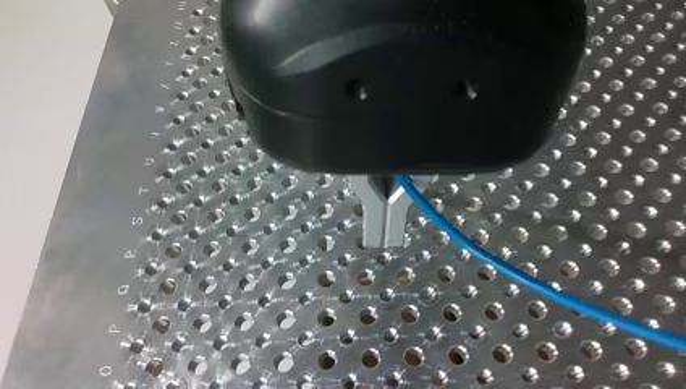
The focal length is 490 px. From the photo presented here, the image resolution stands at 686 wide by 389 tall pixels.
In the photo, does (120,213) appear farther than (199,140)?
No

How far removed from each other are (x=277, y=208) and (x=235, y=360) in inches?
3.28

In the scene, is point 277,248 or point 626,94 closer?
point 277,248

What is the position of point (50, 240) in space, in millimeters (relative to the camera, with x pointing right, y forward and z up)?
(-161, 267, -17)

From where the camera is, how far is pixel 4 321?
26.4 centimetres

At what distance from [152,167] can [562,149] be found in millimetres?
237

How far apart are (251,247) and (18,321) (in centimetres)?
13.3

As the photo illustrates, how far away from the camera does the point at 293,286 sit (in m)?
0.25

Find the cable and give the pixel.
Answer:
(520,276)

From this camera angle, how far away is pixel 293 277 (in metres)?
0.25

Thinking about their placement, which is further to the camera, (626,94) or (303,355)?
(626,94)

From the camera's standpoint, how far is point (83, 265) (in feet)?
0.85

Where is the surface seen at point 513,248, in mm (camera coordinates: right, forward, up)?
(85, 253, -20)

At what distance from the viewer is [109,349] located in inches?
9.30

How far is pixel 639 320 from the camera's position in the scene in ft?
0.76

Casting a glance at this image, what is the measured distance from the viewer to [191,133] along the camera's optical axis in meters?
0.30

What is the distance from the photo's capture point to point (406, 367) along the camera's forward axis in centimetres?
22.6

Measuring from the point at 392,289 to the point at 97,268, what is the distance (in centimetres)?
15.4
